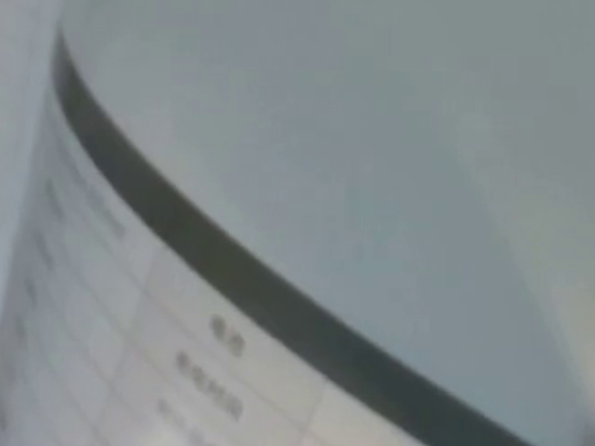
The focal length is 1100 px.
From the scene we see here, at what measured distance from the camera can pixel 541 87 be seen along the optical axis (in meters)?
0.12

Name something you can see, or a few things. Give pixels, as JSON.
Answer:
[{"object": "curved page", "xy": [367, 158]}]

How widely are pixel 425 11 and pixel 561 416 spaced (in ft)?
0.16

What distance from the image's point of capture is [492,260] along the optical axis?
126 mm

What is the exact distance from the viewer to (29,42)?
240 millimetres

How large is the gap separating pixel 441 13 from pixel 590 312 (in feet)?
0.12

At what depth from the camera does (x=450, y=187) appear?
127 millimetres

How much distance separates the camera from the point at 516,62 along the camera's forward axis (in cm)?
11.9

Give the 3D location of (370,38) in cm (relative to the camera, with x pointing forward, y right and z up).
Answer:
(13.0, 0.9, 2.2)

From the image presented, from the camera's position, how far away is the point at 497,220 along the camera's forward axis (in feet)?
0.41

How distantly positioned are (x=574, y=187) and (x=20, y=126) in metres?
0.16

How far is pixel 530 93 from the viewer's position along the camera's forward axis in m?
0.12

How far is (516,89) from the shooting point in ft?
0.39

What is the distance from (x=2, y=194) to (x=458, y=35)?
0.533 ft

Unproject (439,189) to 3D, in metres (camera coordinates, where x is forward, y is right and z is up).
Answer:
(0.128, 0.017, 0.004)
